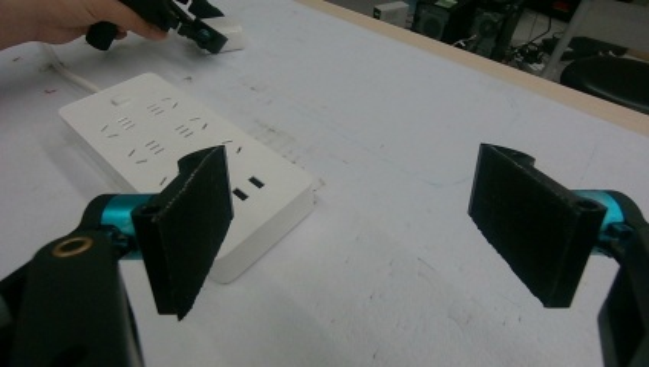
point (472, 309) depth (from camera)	0.196m
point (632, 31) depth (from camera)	1.326m
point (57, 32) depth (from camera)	0.331m
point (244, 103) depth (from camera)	0.335m
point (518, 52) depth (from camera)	1.721m
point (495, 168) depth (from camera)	0.098m
